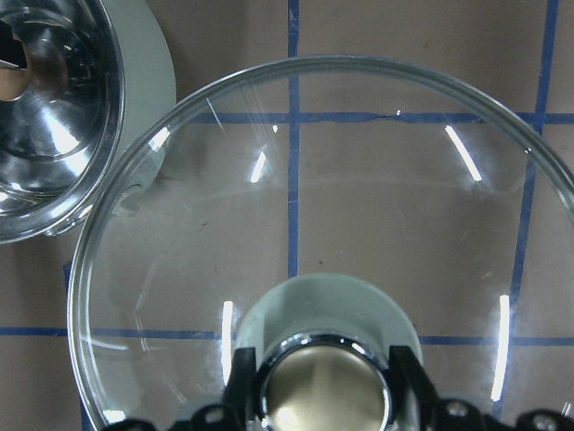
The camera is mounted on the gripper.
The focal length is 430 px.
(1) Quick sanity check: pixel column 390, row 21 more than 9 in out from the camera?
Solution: Yes
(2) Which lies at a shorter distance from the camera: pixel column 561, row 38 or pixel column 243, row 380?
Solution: pixel column 243, row 380
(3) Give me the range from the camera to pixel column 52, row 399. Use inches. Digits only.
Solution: 20.1
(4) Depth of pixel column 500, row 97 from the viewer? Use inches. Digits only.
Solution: 15.8
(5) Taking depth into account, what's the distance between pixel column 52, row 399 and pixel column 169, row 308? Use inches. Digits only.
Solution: 9.1
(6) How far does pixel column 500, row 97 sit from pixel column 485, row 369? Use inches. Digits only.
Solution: 11.3
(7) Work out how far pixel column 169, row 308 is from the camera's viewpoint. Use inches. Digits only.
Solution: 16.2
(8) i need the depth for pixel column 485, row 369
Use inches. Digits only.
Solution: 18.3
